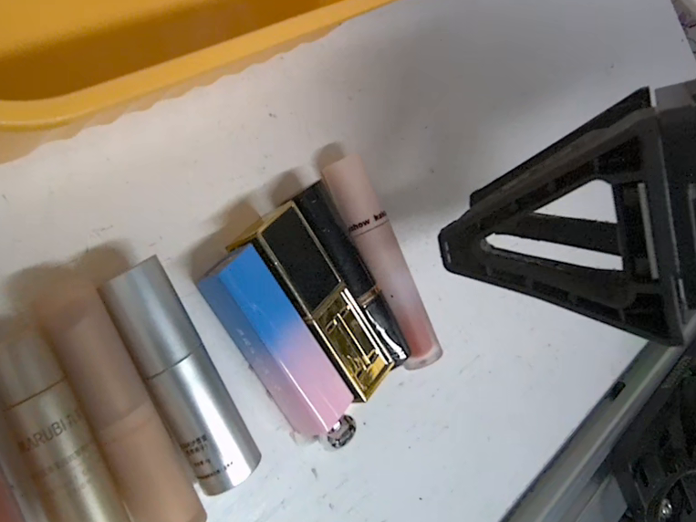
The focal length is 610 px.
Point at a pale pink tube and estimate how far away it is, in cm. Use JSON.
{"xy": [349, 185], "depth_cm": 26.3}
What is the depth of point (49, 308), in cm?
18.7
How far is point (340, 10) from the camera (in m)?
0.204
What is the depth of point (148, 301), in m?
0.195
